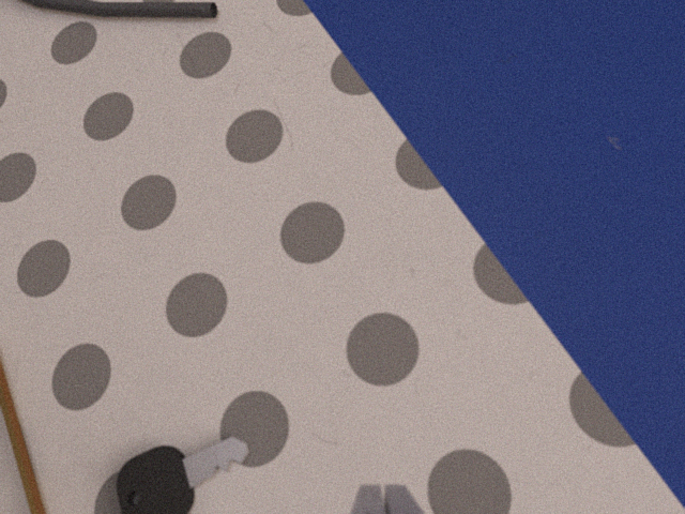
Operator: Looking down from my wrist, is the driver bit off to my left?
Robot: Yes.
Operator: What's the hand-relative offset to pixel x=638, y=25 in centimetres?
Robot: 9.2 cm to the right, 10.5 cm up and 10.1 cm forward, gripper frame.
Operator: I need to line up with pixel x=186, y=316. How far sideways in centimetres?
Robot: About 5.8 cm to the left.
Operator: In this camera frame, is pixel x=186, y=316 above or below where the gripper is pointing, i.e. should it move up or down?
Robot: The answer is up.
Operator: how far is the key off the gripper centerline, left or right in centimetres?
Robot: Close to 5.7 cm to the left.
